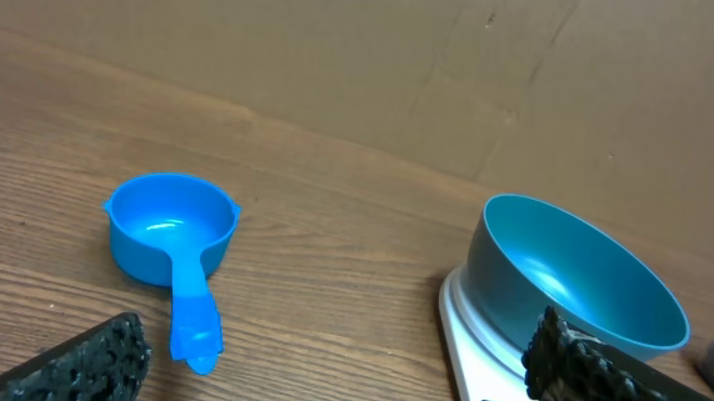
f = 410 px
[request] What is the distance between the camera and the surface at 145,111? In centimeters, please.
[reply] 46.9
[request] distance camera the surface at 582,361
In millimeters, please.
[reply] 82
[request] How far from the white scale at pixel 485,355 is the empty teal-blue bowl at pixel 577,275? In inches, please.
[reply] 5.8
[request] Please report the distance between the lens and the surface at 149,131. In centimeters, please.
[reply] 43.8
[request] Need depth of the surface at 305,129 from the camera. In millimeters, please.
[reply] 596
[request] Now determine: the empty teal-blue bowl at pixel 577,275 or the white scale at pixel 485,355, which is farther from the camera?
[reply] empty teal-blue bowl
